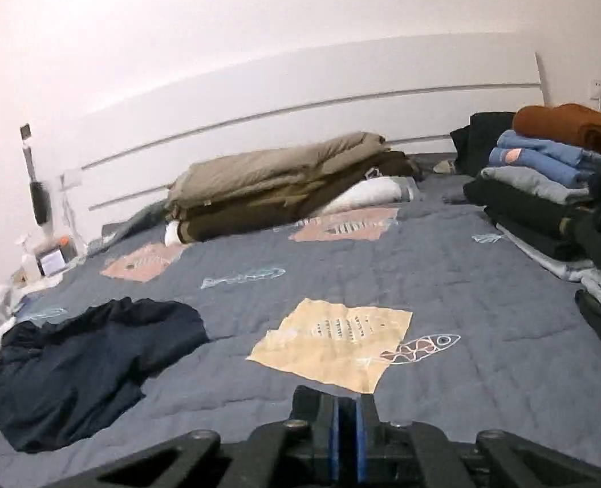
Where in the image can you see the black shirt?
(305, 395)

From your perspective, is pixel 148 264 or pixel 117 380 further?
pixel 148 264

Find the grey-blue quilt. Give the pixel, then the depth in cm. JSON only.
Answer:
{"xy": [465, 285], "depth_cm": 62.1}

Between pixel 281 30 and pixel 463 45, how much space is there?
0.611 m

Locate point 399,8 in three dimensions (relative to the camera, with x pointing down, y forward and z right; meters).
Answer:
(-0.819, 1.274, 0.310)

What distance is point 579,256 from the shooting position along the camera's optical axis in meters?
0.539

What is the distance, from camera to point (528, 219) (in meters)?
0.657

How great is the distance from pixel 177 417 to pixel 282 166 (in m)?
0.802

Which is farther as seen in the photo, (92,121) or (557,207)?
(92,121)

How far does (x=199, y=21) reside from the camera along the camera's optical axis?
1366mm

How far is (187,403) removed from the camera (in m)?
0.476

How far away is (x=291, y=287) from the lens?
750mm

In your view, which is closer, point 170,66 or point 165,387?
point 165,387

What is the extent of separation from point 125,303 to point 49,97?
1381 mm

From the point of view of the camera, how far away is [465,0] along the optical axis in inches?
48.50

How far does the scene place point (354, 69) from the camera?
1.318 meters

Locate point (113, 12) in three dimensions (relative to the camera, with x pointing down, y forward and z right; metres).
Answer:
(-0.933, 1.391, -0.752)

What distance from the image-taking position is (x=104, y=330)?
2.106 ft

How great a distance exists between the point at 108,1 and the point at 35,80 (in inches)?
18.72
